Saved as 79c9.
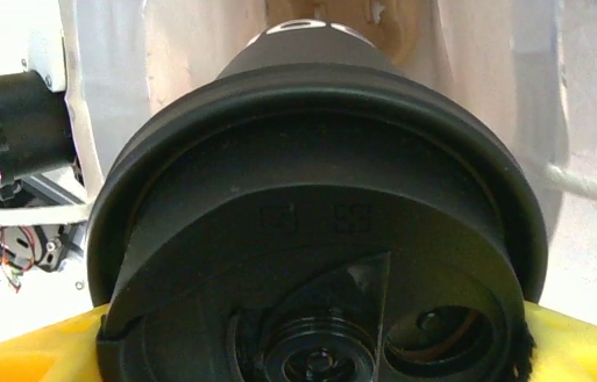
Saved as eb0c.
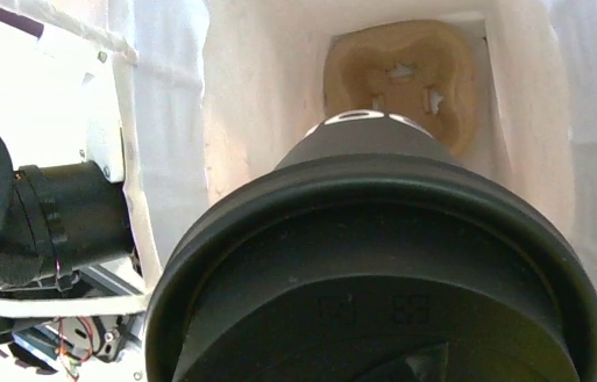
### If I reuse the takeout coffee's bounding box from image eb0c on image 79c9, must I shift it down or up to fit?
Up.

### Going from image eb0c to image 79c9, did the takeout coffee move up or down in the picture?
Up.

